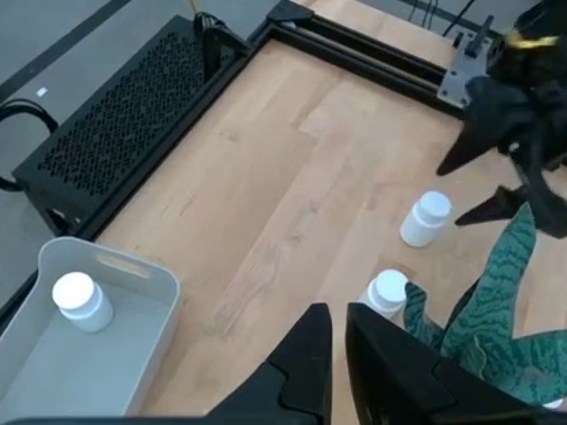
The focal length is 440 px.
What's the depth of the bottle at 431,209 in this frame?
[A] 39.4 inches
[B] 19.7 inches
B

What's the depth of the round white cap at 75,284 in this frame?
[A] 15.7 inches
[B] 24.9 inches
A

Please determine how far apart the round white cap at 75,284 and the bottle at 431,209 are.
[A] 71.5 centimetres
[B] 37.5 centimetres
B

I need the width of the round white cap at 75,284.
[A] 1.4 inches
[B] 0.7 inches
A

